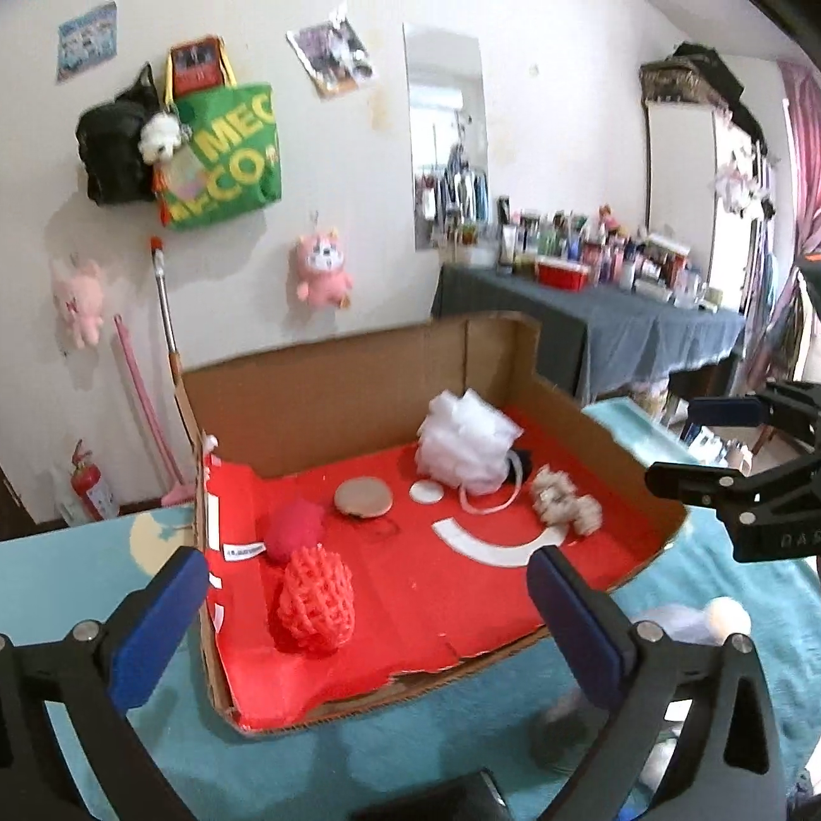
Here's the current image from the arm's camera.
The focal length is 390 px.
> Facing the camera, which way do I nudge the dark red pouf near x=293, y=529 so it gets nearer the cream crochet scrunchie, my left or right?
Left
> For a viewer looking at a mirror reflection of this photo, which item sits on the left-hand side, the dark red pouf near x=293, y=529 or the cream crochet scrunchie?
The cream crochet scrunchie
